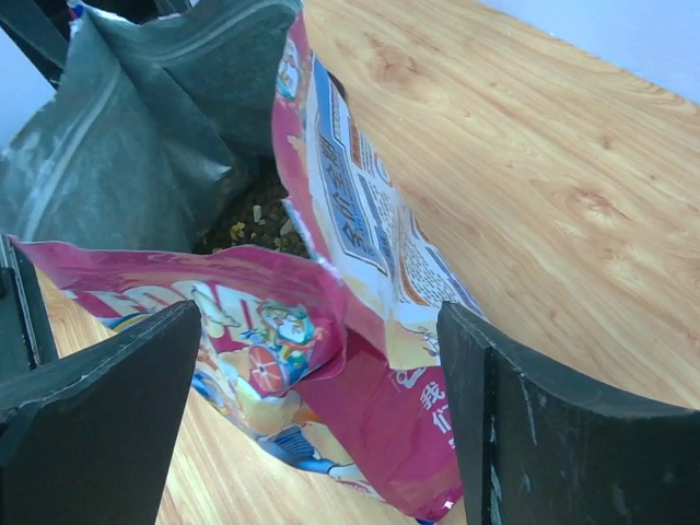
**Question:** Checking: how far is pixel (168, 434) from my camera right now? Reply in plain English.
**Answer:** The camera is 0.120 metres from pixel (168, 434).

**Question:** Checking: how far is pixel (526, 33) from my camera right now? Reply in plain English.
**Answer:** The camera is 0.584 metres from pixel (526, 33).

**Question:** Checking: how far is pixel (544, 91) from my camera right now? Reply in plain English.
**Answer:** The camera is 0.533 metres from pixel (544, 91).

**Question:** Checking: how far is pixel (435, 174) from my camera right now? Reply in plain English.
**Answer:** The camera is 0.520 metres from pixel (435, 174).

